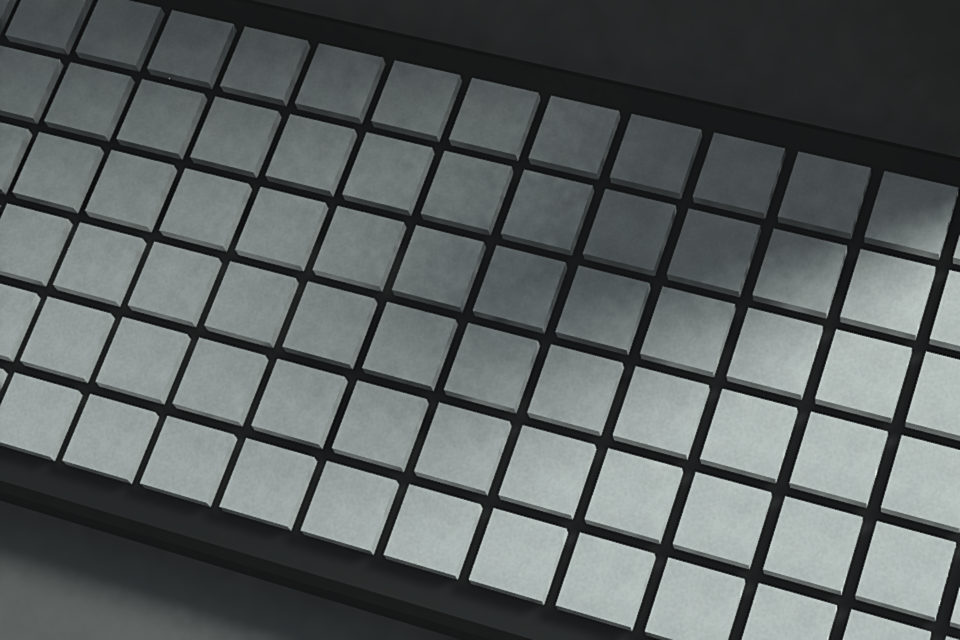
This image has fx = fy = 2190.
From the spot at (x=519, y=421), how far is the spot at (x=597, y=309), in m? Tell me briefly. It's about 0.029m.
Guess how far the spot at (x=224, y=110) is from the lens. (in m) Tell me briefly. 0.504m.
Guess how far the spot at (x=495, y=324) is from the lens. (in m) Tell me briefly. About 0.475m.
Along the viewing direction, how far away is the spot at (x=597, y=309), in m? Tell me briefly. Maybe 0.469m.
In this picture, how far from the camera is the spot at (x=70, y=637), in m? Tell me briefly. About 0.478m from the camera.
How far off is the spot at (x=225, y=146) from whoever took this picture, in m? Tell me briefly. Somewhere near 0.500m.
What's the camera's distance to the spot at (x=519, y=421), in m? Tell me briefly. Depth: 0.465m.
